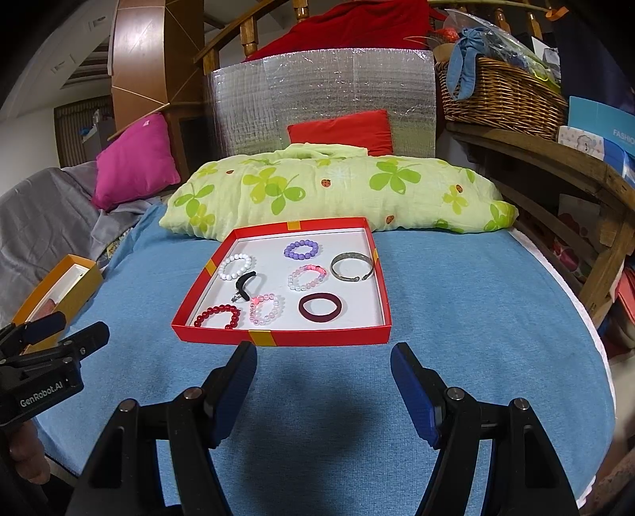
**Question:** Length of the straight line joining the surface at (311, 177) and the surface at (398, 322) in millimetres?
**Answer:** I get 339 mm.

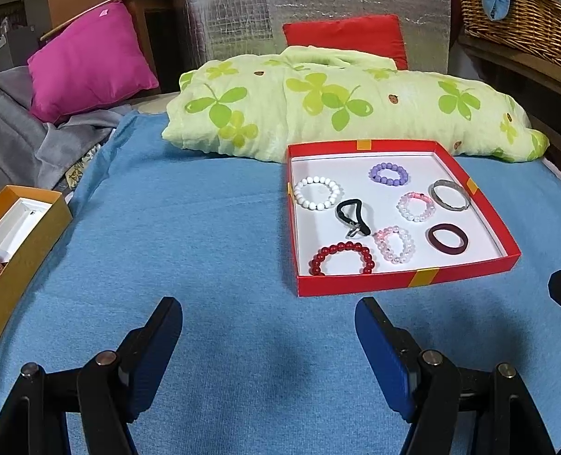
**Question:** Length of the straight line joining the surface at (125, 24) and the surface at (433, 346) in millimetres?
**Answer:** I get 990 mm.

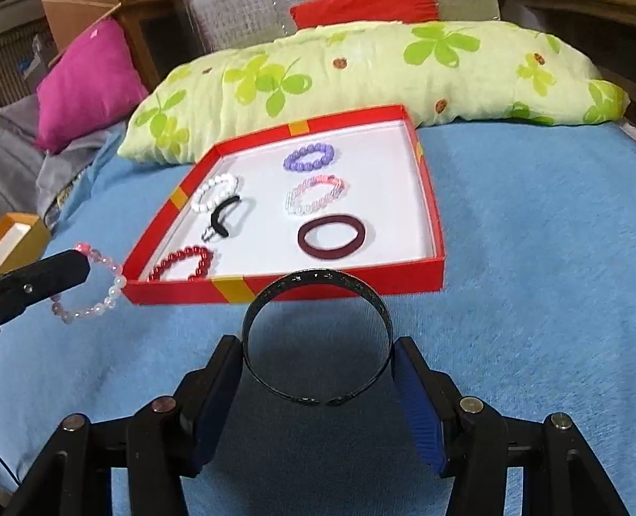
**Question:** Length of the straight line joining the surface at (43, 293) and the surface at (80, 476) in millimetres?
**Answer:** I get 120 mm.

